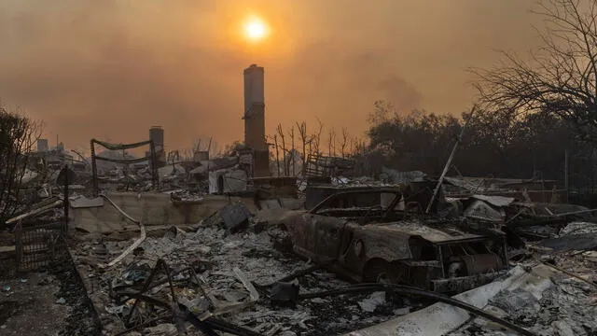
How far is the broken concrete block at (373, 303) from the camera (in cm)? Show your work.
Endpoints: (361, 309), (385, 294)
Actual size ≈ 39.3 cm
Apparent size = sqrt((385 - 361)^2 + (309 - 294)^2) = 28 px
Focal length ≈ 420 px
Depth = focal length * actual size / apparent size = 420 * 39.3 / 28 = 589.5 cm
